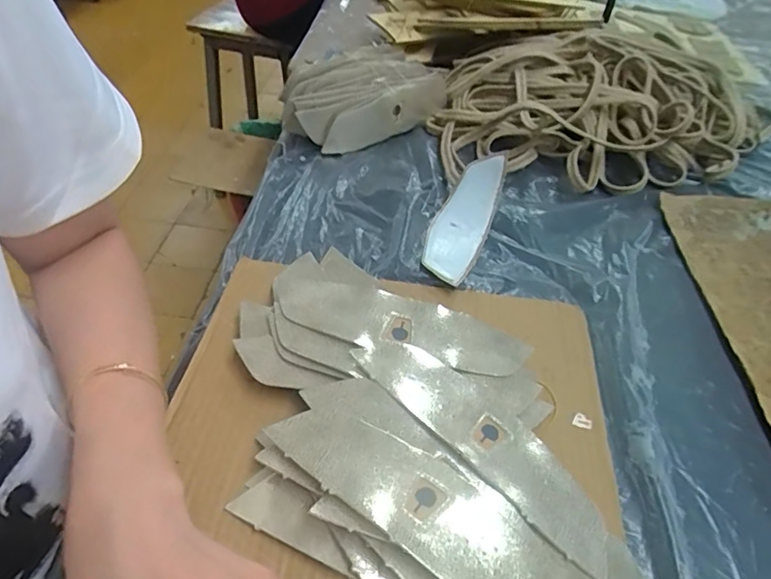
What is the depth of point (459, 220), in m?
0.44
